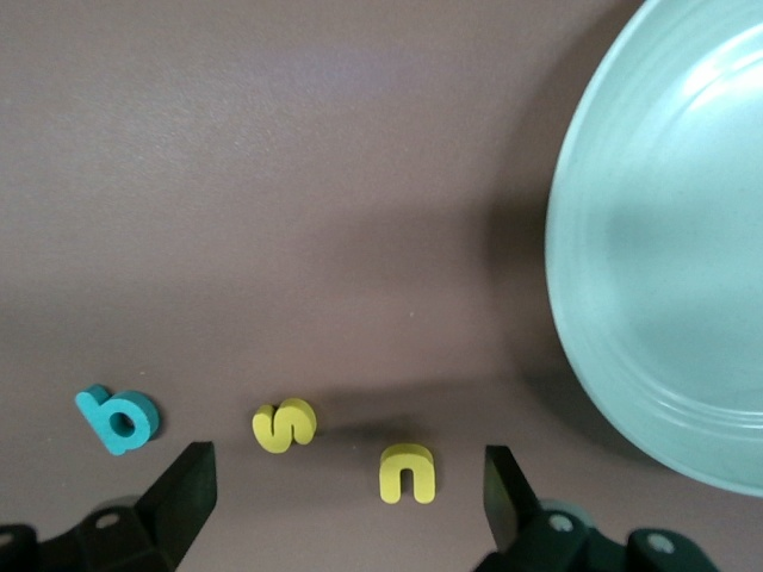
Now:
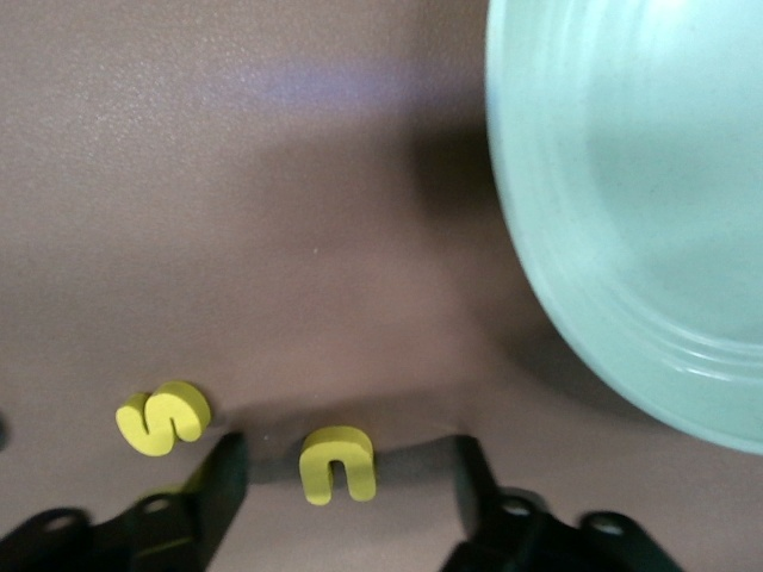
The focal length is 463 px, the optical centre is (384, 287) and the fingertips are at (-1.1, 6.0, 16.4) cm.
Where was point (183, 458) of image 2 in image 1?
[294, 457]
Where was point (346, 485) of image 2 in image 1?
[412, 489]
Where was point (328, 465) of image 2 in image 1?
[400, 472]
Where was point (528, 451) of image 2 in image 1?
[551, 476]
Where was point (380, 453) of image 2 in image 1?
[440, 467]
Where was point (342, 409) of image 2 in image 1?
[414, 430]
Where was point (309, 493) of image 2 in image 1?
[383, 494]
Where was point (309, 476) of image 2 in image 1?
[385, 480]
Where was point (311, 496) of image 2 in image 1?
[385, 496]
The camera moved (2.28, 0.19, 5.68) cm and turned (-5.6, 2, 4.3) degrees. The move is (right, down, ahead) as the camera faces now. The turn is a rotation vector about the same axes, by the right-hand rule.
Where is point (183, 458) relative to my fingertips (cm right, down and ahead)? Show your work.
Same point in image 1: (294, 457)
Lens distortion: small
With the camera's turn undone = (294, 457) rotated by (5.6, -2, -4.3) degrees = (291, 415)
Disparity in x = 291 - 183 = 108 px
Pixels from centre = 291 - 384 = -93 px
Depth = (focal length · move right - pixels from centre · move ahead) / disparity = (463 · 2.28 - (-93) · 5.68) / 108 = (1055.64 - (-528.24)) / 108 = 1583.88 / 108 = 14.7 cm
Right of the camera = (x - centre x) · depth / focal length = (183 - 384) · 14.7 / 463 = -6.4 cm
Down from the camera = (y - centre y) · depth / focal length = (458 - 287) · 14.7 / 463 = 5.4 cm
Offset = (right, down, depth) - fingertips = (-6.4, 5.4, 14.7) - (-1.1, 6.0, 16.4) = (-5.3, -0.6, -1.7) cm
Would the fingertips close on that exact spot? no
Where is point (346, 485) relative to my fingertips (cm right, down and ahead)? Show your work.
Same point in image 1: (412, 489)
Lens distortion: small
With the camera's turn undone = (412, 489) rotated by (5.6, -2, -4.3) degrees = (408, 435)
Disparity in x = 408 - 346 = 62 px
Pixels from centre = 408 - 384 = 24 px
Depth = (focal length · move right - pixels from centre · move ahead) / disparity = (463 · 2.28 - 24 · 5.68) / 62 = (1055.64 - 136.32) / 62 = 919.32 / 62 = 14.8 cm
Right of the camera = (x - centre x) · depth / focal length = (346 - 384) · 14.8 / 463 = -1.2 cm
Down from the camera = (y - centre y) · depth / focal length = (485 - 287) · 14.8 / 463 = 6.3 cm
Offset = (right, down, depth) - fingertips = (-1.2, 6.3, 14.8) - (-1.1, 6.0, 16.4) = (-0.1, 0.3, -1.6) cm
Would the fingertips close on that exact spot? yes
